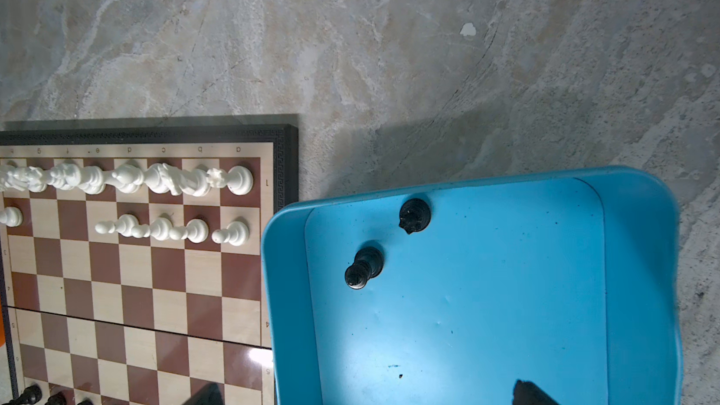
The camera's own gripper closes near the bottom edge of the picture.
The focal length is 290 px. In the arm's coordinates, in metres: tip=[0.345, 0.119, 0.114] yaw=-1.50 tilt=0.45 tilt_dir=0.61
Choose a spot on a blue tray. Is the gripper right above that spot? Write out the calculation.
Blue tray: pixel (478, 318)
Going straight down, the gripper lands at: (400, 298)
Error right in the picture ≈ 0.049 m
Error up in the picture ≈ -0.010 m
Picture right, in the arm's axes = (cos(yaw), sin(yaw)) = (cos(-1.50), sin(-1.50)) = (0.071, -0.997)
Picture up, in the arm's axes = (-sin(yaw), cos(yaw)) = (0.997, 0.071)
Move = error right × picture right + error up × picture up = 0.049 × (0.071, -0.997) + (-0.010) × (0.997, 0.071) = (-0.006, -0.050) m
Goal = tip + move = (0.345, 0.119) + (-0.006, -0.050) = (0.339, 0.069) m
Distance to move = √((-0.006)² + (-0.050)²) = 0.050 m
Lined up (within 0.02 m)? 0.050 ≥ 0.02, so no
